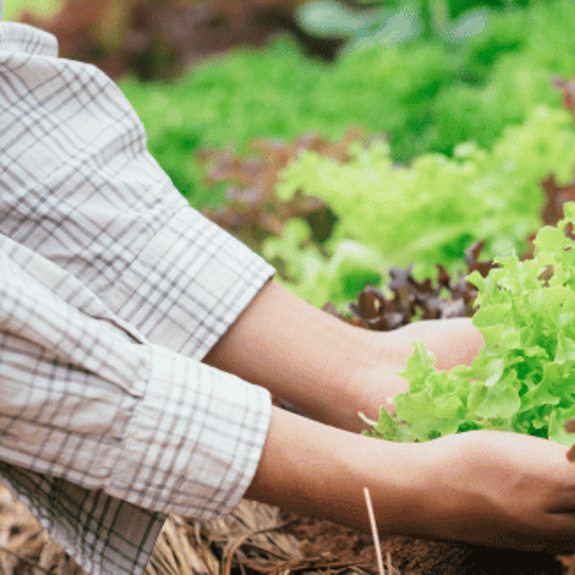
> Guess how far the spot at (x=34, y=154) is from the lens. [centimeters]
94.5 centimeters.
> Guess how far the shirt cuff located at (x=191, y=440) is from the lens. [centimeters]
79.1 centimeters.
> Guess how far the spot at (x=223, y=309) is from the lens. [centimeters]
99.0 centimeters.
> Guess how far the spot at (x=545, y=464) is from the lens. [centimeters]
78.8 centimeters.
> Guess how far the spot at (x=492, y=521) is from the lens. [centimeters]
80.9 centimeters.
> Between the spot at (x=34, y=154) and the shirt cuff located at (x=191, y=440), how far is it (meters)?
I'd say 0.287 meters.
